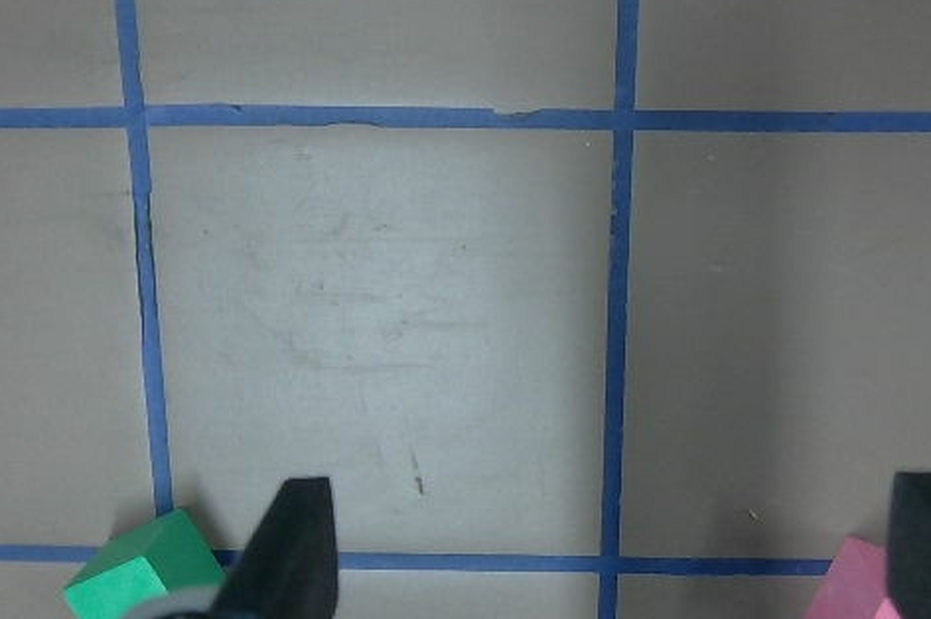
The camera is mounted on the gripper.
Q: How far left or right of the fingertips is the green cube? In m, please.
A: left 0.210
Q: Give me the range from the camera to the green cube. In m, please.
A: 0.459
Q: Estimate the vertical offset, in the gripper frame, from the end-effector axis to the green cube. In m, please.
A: down 0.165
